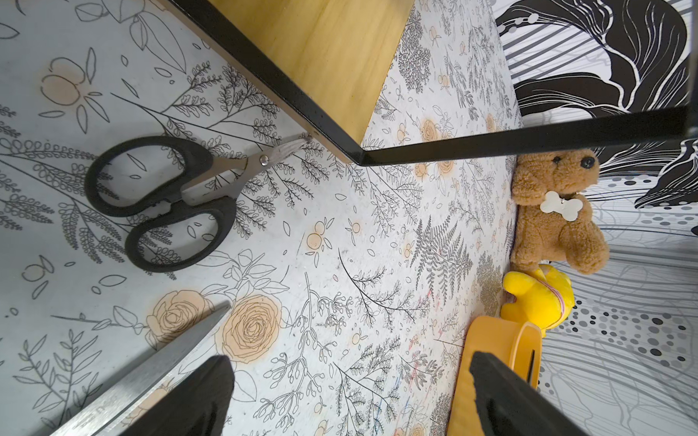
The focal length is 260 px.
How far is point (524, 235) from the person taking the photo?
48.2cm

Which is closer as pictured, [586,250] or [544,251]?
[586,250]

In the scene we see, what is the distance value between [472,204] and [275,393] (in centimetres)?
31.9

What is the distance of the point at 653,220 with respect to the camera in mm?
589

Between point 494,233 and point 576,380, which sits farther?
point 576,380

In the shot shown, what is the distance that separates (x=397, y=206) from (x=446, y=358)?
216 millimetres

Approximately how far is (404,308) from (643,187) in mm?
622

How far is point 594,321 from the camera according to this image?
0.673 metres

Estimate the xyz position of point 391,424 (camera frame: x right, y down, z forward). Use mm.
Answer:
(43, 196, 265)

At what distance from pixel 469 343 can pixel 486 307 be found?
0.086 m

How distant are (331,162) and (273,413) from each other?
166 millimetres

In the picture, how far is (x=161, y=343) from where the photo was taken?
0.128 metres

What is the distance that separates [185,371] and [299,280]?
0.077 meters

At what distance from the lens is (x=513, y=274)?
463 mm

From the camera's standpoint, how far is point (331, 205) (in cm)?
19.6

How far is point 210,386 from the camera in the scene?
8.4cm

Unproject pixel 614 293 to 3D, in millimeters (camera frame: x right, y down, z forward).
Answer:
(680, 182, 675)

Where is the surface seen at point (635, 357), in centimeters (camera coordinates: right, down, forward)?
(66.0, 30.2, 60.6)

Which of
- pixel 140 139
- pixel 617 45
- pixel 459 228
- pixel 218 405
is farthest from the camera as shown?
pixel 617 45

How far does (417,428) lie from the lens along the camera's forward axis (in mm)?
300

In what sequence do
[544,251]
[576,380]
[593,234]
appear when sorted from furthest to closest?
[576,380], [544,251], [593,234]

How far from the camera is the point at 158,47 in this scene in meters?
0.120
